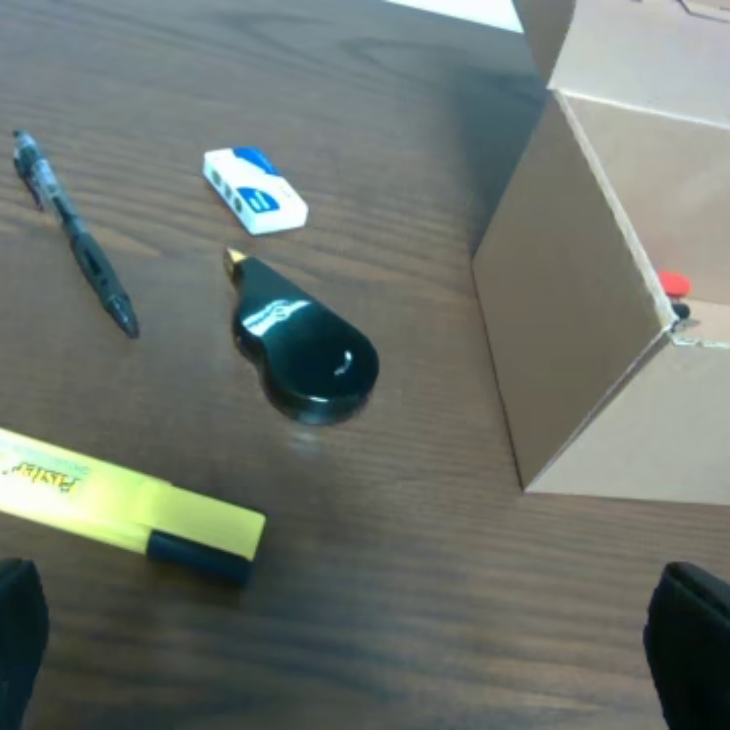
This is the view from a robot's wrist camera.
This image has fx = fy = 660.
Input: How far should the hand move laterally to line up with the eraser at <262, 199>?
a. right by 38 mm
b. left by 38 mm
Output: b
Input: How far should the hand move laterally to line up with the pen at <37, 175>?
a. left by 141 mm
b. right by 141 mm
Output: a
Input: Question for the scene: gripper goes 200 mm ahead in its facing direction — is the pen at <37, 175> still beyond it?
a. Yes
b. No
Output: a
Input: Forward gap along the gripper's pointing direction between gripper tips and the eraser at <262, 199>?
a. 247 mm
b. 510 mm
Output: a
